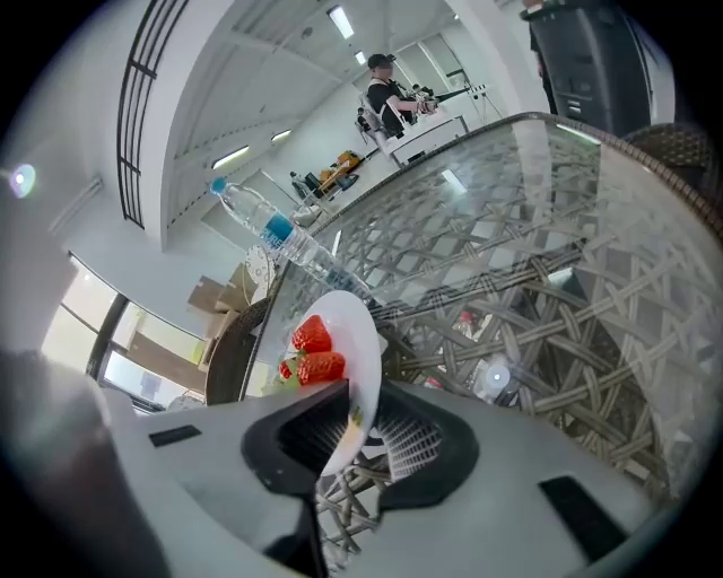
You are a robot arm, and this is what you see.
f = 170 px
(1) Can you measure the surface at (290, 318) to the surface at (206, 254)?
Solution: 4.072 metres
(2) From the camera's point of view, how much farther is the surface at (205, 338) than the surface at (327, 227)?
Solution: 1.682 metres
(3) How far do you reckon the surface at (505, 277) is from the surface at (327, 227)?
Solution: 0.347 metres
